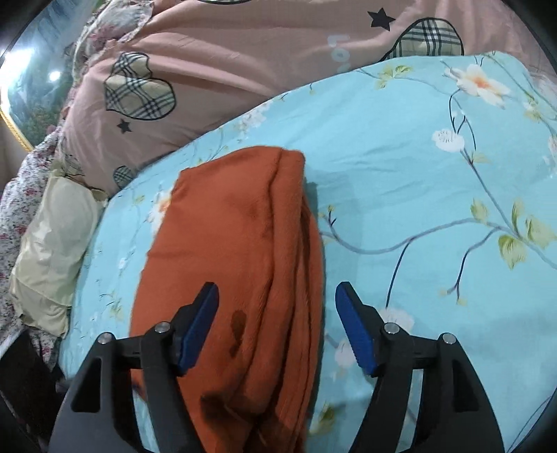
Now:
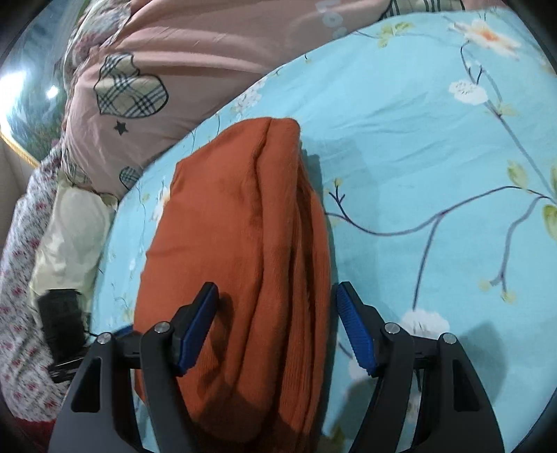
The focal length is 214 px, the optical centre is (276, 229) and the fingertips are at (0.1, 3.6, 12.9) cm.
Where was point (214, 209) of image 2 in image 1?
[226, 221]
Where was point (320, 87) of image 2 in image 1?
[322, 120]
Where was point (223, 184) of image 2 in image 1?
[233, 199]
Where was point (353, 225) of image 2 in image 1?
[340, 243]
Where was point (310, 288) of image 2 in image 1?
[307, 292]
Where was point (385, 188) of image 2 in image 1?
[369, 216]
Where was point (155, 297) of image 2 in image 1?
[155, 296]
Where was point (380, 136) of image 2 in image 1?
[369, 173]
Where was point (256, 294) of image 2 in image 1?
[264, 297]
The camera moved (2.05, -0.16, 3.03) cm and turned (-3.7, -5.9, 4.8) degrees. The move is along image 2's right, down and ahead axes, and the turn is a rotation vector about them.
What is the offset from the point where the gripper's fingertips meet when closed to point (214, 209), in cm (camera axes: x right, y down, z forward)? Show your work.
In image 1: (226, 221)
Lens distortion: small
With the camera's turn undone = (226, 221) rotated by (3.7, 5.9, -4.8) degrees = (248, 211)
Parallax in x = 248 - 214 = 34 px
Pixels from centre = 248 - 276 = -28 px
Depth = (focal length * move right - pixels from centre * move ahead) / parallax = (214 * 2.05 - (-28) * 3.03) / 34 = (438.7 - (-84.84)) / 34 = 523.54 / 34 = 15.4 cm
Right of the camera ~ -4.6 cm
Down from the camera ~ -1.5 cm
From the fingertips = (right, down, depth) - fingertips = (-4.6, -1.5, 15.4) - (0.1, 3.6, 12.9) = (-4.7, -5.1, 2.5) cm
Between the fingers? no
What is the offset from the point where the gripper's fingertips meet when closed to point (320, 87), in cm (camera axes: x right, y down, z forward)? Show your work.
In image 1: (322, 120)
Lens distortion: too large to triangulate
Depth ~ 19.4 cm
Right of the camera ~ 4.9 cm
Down from the camera ~ -15.5 cm
From the fingertips = (right, down, depth) - fingertips = (4.9, -15.5, 19.4) - (0.1, 3.6, 12.9) = (4.8, -19.1, 6.5) cm
Between the fingers? no
